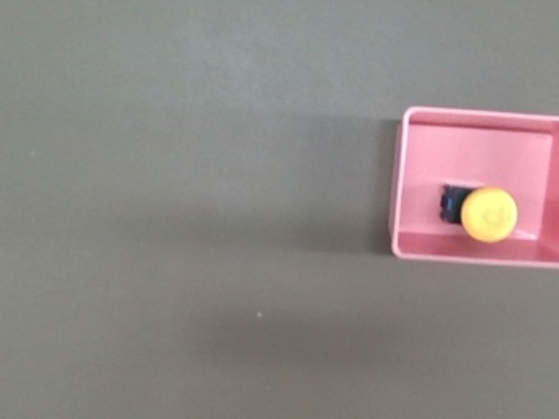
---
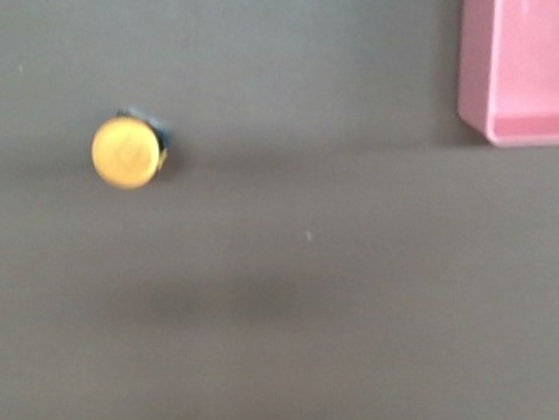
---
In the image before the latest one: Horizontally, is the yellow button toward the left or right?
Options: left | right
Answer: right
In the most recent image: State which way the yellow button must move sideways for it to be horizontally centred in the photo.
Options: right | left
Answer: right
